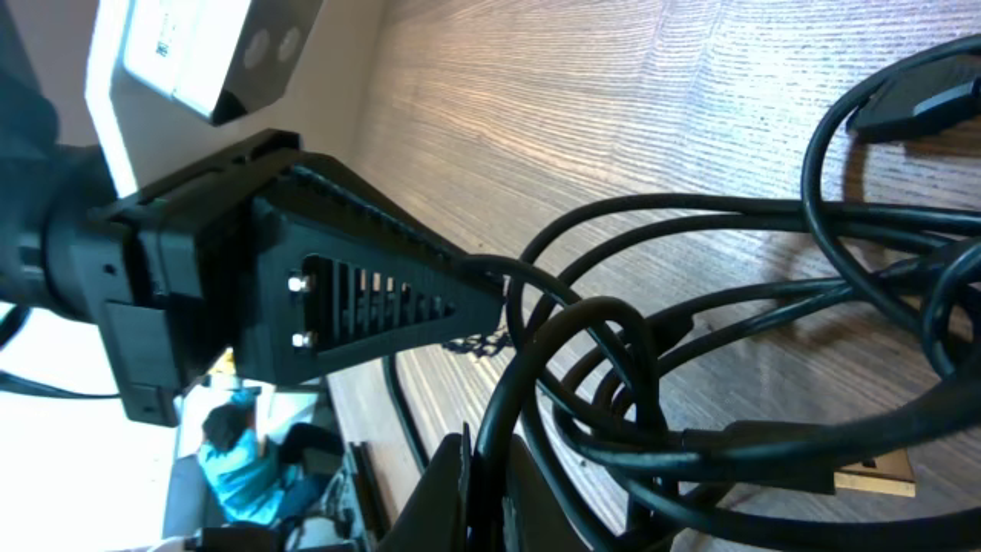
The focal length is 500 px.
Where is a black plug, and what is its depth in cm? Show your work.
Position in the image: (928, 98)
Edge pixels: (908, 71), (925, 133)
Apparent size = sqrt((925 - 908)^2 + (133 - 71)^2) = 64 px
Real size: about 1.8 cm
Depth = focal length * real size / apparent size = 500 * 1.8 / 64 = 14.1 cm
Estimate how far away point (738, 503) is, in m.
0.18
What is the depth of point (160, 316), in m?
0.12
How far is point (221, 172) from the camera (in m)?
0.14
